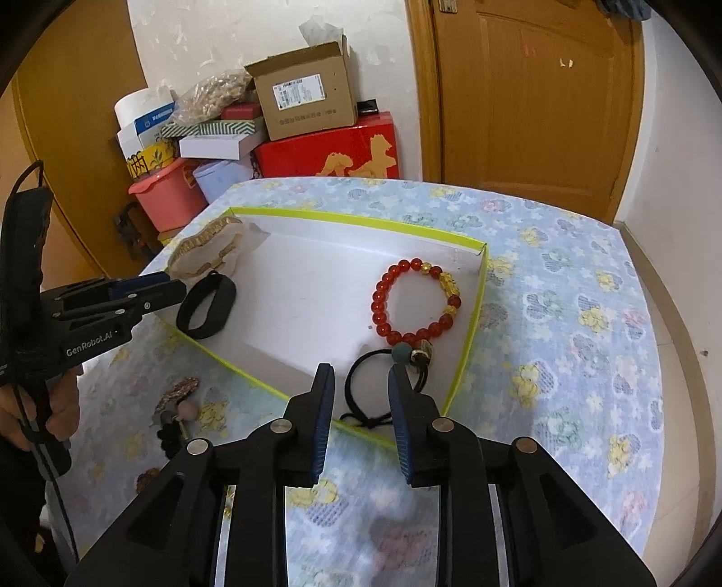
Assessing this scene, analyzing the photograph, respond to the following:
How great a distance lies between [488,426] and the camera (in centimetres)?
13.5

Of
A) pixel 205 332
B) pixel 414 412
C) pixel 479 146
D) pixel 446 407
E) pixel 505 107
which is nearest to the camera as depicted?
pixel 414 412

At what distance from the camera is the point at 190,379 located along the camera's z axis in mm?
180

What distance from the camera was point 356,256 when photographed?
238 millimetres

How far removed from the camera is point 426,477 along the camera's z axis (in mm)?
64

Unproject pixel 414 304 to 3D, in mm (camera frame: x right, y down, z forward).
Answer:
(39, 1, 196)

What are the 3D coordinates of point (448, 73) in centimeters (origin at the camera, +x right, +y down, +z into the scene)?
(25.3, -65.2, 55.7)

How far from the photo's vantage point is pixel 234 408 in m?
0.165

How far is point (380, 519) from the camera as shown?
112 mm

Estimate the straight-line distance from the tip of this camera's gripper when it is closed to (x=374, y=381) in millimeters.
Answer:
37

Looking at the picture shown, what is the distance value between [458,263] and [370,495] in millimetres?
171

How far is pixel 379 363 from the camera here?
0.171m

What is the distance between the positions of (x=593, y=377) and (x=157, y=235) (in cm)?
109.6

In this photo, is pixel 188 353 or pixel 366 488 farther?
pixel 188 353

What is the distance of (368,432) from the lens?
14.0 centimetres

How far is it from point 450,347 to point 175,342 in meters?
0.229

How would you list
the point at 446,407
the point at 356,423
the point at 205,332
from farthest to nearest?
the point at 205,332 → the point at 356,423 → the point at 446,407

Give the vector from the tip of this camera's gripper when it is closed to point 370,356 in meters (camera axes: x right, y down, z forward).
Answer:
(0.006, -0.003, 0.045)

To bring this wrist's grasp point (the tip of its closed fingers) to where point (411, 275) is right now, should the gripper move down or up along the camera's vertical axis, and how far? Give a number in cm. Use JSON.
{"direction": "up", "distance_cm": 5.8}

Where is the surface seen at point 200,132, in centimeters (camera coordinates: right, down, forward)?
(-43.4, -46.8, 56.0)

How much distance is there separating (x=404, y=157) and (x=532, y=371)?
2.843 feet

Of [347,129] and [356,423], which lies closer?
[356,423]

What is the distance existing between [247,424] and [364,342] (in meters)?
0.096

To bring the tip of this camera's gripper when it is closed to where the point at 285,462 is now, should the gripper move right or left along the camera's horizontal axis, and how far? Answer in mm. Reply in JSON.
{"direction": "left", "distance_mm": 21}

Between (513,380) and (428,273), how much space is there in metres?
0.102

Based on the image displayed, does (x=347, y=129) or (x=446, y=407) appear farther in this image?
(x=347, y=129)

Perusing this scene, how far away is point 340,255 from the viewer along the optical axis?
0.243m
